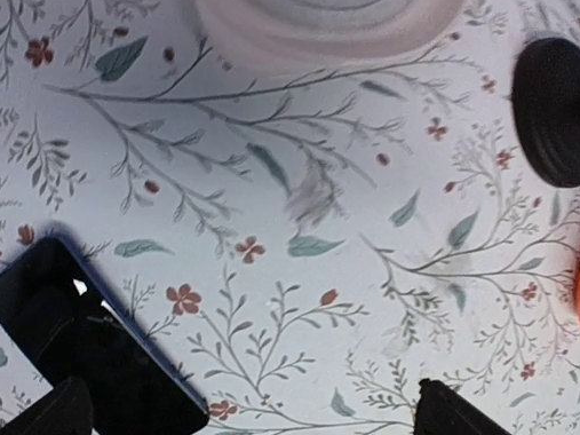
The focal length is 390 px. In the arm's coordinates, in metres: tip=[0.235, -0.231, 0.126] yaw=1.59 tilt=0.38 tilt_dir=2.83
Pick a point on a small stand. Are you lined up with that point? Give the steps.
Small stand: at (563, 107)
Where the gripper would land: (224, 285)
Offset right in the image: about 0.232 m
Offset up in the image: about 0.112 m
Image right, in the arm's axes = (cos(yaw), sin(yaw)) = (cos(1.59), sin(1.59)) = (-0.019, 1.000)
Image up, in the arm's axes = (-sin(yaw), cos(yaw)) = (-1.000, -0.019)
Move = offset right * image right + offset up * image up = 0.232 * (-0.019, 1.000) + 0.112 * (-1.000, -0.019) = (-0.116, 0.230) m
Goal = tip + move = (0.235, -0.231) + (-0.116, 0.230) = (0.119, -0.001) m
Length of the move = sqrt((-0.116)^2 + 0.230^2) = 0.258 m
Lined up (within 0.02 m)? 0.258 >= 0.02, so no
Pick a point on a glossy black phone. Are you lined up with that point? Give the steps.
Glossy black phone: at (49, 301)
Where the gripper would land: (224, 285)
Offset right in the image: about -0.099 m
Offset up in the image: about -0.008 m
Image right, in the arm's axes = (cos(yaw), sin(yaw)) = (cos(1.59), sin(1.59)) = (-0.019, 1.000)
Image up, in the arm's axes = (-sin(yaw), cos(yaw)) = (-1.000, -0.019)
Move = offset right * image right + offset up * image up = -0.099 * (-0.019, 1.000) + (-0.008) * (-1.000, -0.019) = (0.010, -0.099) m
Goal = tip + move = (0.235, -0.231) + (0.010, -0.099) = (0.245, -0.330) m
Length of the move = sqrt(0.010^2 + (-0.099)^2) = 0.100 m
Lined up (within 0.02 m)? 0.100 >= 0.02, so no
